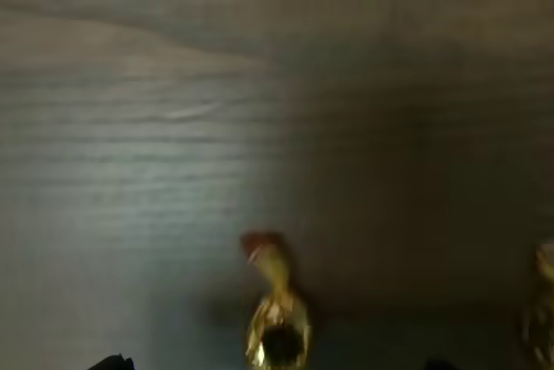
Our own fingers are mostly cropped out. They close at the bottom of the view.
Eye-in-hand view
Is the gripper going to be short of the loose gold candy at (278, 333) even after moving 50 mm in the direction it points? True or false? false
